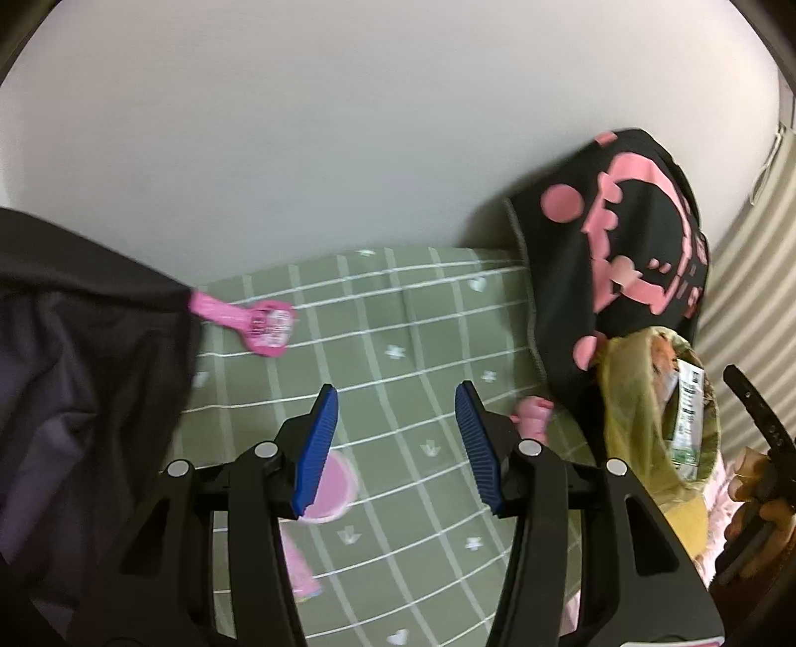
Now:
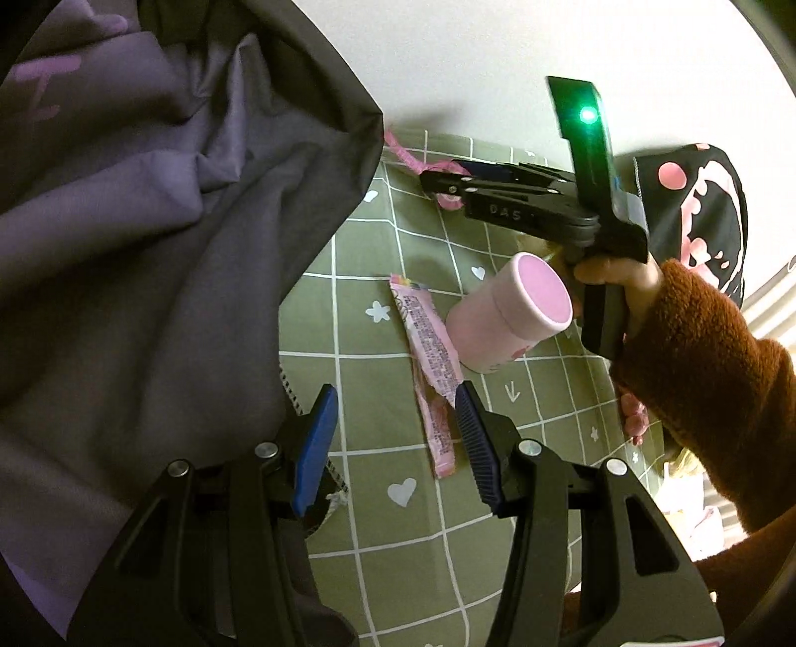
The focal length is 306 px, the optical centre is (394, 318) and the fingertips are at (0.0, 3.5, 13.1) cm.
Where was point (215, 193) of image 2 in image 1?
[87, 428]
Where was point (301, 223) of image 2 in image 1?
[151, 428]
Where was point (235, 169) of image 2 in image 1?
[94, 408]
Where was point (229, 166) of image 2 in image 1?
[89, 407]
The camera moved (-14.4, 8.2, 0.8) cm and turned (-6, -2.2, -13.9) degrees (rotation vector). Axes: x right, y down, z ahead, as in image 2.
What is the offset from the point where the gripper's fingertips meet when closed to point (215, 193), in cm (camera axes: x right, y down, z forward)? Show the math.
In image 1: (87, 428)
Lens distortion: too large to triangulate
Estimated depth ≈ 13.8 cm
Right of the camera ≈ -9.9 cm
Down from the camera ≈ -6.9 cm
Offset = (right, down, depth) - fingertips = (-9.9, -6.9, 13.8) - (0.0, 3.5, 13.1) = (-9.9, -10.4, 0.7) cm
Would the fingertips close on that exact spot? no
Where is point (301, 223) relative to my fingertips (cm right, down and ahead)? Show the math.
In image 1: (151, 428)
Lens distortion: too large to triangulate
Estimated depth ≈ 17.3 cm
Right of the camera ≈ -5.6 cm
Down from the camera ≈ -5.7 cm
Offset = (right, down, depth) - fingertips = (-5.6, -5.7, 17.3) - (0.0, 3.5, 13.1) = (-5.6, -9.2, 4.2) cm
Would the fingertips close on that exact spot? no
